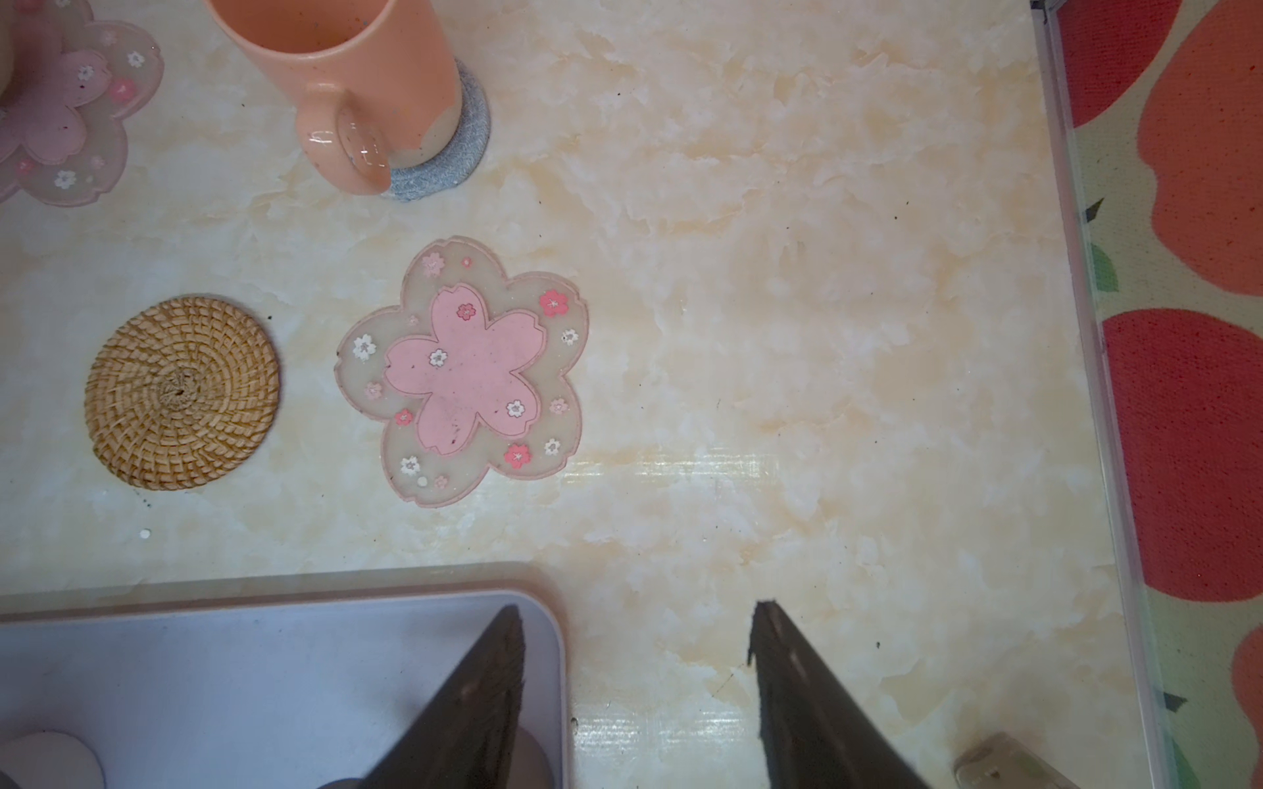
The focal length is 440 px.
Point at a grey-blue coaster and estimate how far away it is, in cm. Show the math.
Position in the image: (414, 182)
Endpoints: (415, 199), (481, 89)
Apparent size = sqrt((481 - 415)^2 + (199 - 89)^2) = 128 px
Physical size ≈ 8.2 cm
Depth = focal length * physical size / apparent size = 440 * 8.2 / 128 = 28.2 cm
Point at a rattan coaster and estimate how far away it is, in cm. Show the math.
Position in the image: (186, 376)
Endpoints: (182, 298), (182, 488)
Apparent size = 488 - 298 = 190 px
Physical size ≈ 10.7 cm
Depth = focal length * physical size / apparent size = 440 * 10.7 / 190 = 24.8 cm
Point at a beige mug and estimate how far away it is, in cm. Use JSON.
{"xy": [357, 58], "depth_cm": 19.7}
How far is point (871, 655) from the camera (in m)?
0.26
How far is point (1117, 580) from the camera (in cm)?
27.5
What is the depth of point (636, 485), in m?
0.27
